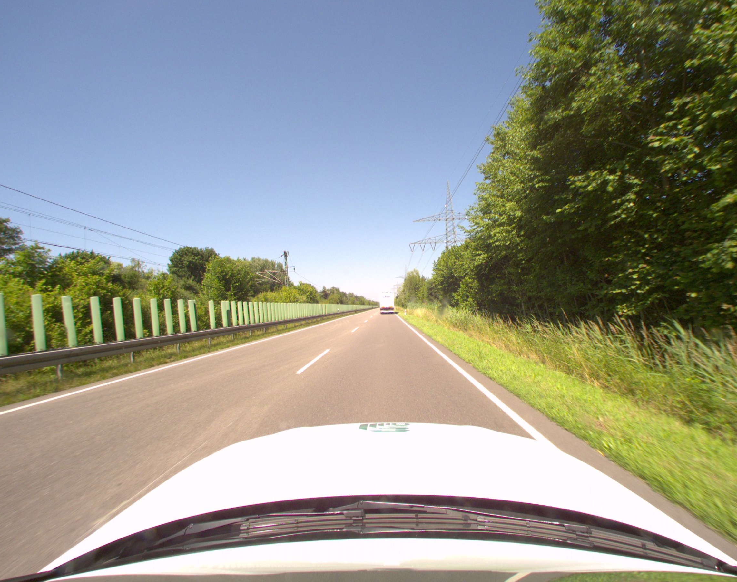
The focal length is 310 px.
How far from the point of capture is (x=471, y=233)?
17.4m

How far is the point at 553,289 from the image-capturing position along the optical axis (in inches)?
430

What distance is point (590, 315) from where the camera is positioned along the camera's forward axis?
9.82 meters

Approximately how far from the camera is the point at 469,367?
7440mm

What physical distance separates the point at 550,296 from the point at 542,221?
419 centimetres

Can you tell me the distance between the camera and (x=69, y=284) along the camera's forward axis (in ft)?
36.9

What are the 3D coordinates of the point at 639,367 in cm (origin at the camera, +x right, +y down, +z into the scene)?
(459, 129, 508)

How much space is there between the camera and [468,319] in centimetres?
1756

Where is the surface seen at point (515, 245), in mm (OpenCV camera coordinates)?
(5781, -1734, 12149)

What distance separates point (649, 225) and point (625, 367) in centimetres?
382

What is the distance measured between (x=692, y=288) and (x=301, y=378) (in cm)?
803

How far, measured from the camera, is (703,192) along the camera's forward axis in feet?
19.6

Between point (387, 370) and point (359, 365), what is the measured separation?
957mm

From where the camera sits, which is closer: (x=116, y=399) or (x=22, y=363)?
(x=116, y=399)

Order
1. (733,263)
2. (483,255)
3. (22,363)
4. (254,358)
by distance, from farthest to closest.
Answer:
(483,255)
(254,358)
(22,363)
(733,263)

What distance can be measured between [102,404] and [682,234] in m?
11.8

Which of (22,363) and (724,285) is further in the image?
(22,363)

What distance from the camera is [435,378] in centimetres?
633

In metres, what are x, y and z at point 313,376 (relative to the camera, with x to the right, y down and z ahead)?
(-1.21, 1.87, 6.84)

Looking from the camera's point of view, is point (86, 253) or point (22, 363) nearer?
point (22, 363)

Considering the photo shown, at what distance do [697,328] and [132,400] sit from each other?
10462 mm

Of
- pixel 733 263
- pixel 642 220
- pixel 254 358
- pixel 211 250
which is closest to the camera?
pixel 733 263

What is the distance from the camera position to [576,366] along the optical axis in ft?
21.7
